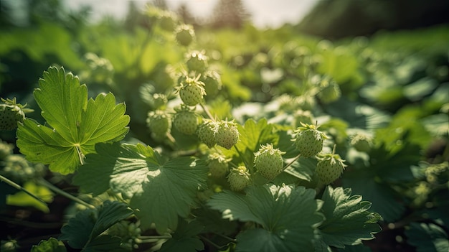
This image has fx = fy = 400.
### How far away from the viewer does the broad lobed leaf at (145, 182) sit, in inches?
Depth: 8.5 inches.

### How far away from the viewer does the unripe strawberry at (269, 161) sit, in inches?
Depth: 8.7 inches.

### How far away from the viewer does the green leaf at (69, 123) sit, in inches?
Depth: 9.2 inches.

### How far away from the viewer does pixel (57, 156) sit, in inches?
Depth: 9.5 inches.

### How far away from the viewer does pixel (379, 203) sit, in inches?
Depth: 11.3 inches.

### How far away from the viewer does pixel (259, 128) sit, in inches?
Depth: 9.9 inches.

